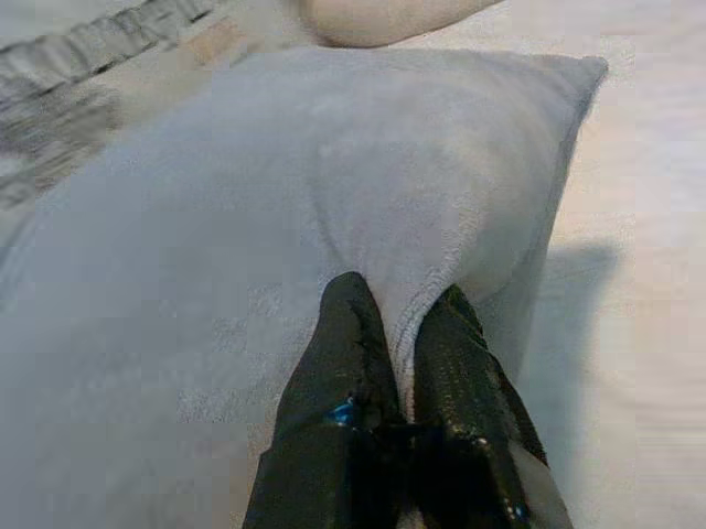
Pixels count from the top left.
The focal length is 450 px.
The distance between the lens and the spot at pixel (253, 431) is 0.091 metres.
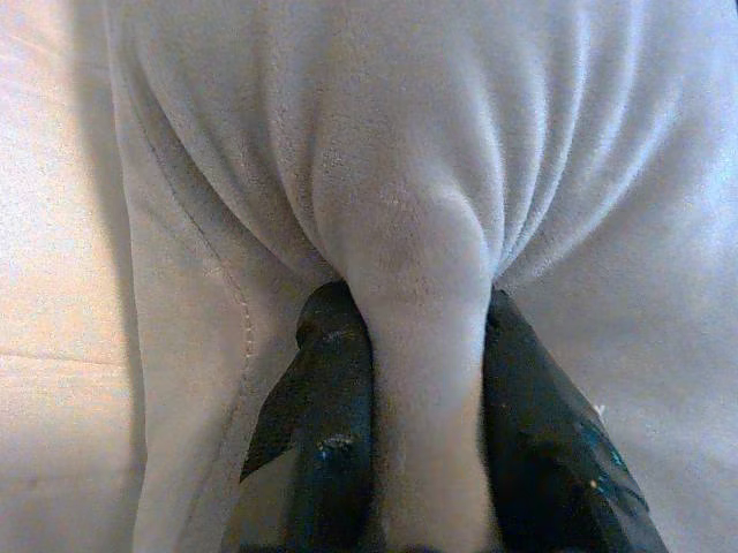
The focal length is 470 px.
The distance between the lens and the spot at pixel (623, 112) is 0.082 metres.
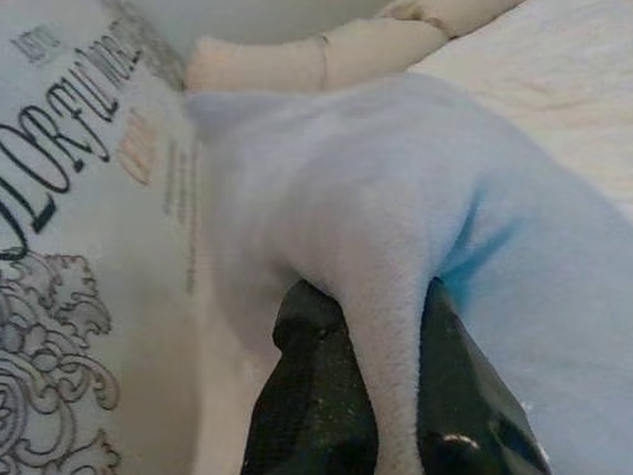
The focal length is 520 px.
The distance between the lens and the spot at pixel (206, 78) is 0.924 metres.
